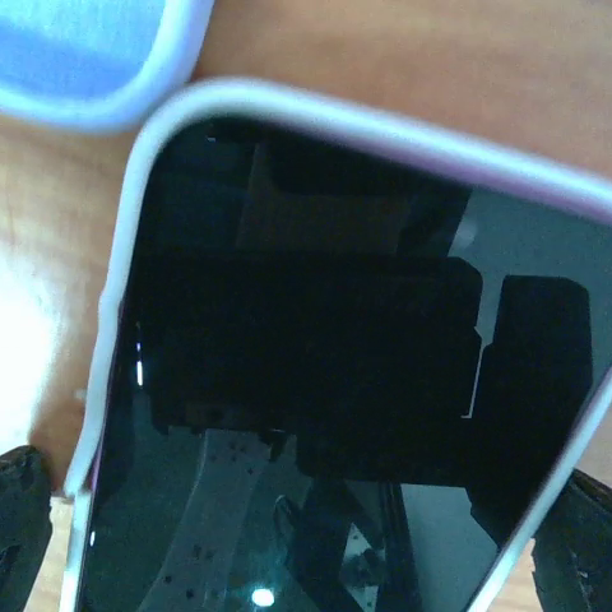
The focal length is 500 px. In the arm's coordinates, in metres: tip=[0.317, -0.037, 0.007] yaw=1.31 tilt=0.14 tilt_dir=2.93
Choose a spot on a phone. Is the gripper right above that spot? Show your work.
Phone: at (375, 324)
Spot straight below the gripper: (292, 473)
Error right in the image ≈ 0.013 m
Error up in the image ≈ 0.032 m
Image right, in the arm's axes = (cos(yaw), sin(yaw)) = (cos(1.31), sin(1.31)) = (0.258, 0.966)
Image up, in the arm's axes = (-sin(yaw), cos(yaw)) = (-0.966, 0.258)
Move = error right · image right + error up · image up = 0.013 · (0.258, 0.966) + 0.032 · (-0.966, 0.258) = (-0.028, 0.021) m
Goal = tip + move = (0.317, -0.037) + (-0.028, 0.021) = (0.289, -0.016) m
Length of the move = √((-0.028)² + 0.021²) = 0.035 m
Lined up (within 0.02 m)? 0.035 ≥ 0.02, so no
